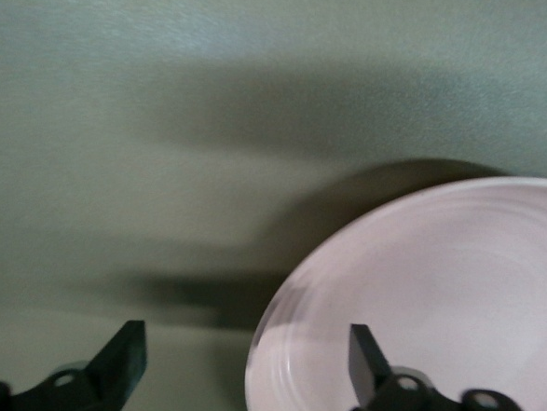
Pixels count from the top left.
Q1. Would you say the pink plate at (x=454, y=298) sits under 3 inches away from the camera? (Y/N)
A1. N

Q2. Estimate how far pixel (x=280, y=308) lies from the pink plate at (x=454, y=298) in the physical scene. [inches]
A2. 3.5 inches

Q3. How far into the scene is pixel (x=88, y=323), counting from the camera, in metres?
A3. 0.178 metres

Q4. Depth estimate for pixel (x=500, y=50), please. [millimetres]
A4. 141 millimetres

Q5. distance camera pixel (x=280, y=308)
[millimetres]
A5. 168 millimetres

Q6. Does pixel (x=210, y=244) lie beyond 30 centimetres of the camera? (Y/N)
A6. N

